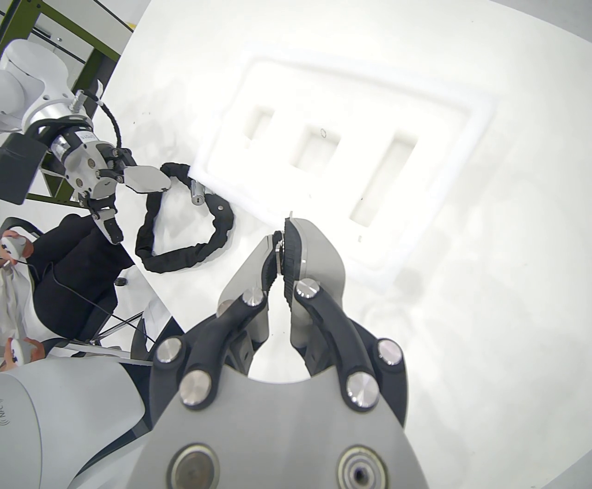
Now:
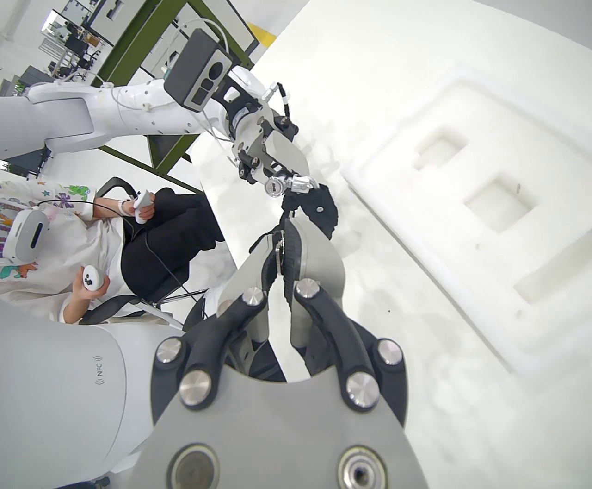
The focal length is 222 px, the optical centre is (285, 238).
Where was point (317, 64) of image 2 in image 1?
[170, 50]
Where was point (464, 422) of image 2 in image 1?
hidden
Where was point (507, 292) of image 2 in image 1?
[348, 223]
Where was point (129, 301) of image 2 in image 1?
[54, 344]
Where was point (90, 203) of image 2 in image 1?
out of view
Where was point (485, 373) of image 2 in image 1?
[359, 301]
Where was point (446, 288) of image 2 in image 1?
hidden
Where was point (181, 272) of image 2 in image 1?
[107, 299]
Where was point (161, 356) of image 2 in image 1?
on the gripper
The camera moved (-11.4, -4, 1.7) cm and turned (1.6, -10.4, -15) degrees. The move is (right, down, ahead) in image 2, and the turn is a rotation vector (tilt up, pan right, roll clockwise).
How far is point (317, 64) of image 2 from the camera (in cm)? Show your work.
Match in image 1: (170, 50)
Lens distortion: too large to triangulate
Depth ~ 44.4 cm
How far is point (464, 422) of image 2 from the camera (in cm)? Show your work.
Match in image 1: hidden, so can't triangulate
Depth ~ 22.3 cm
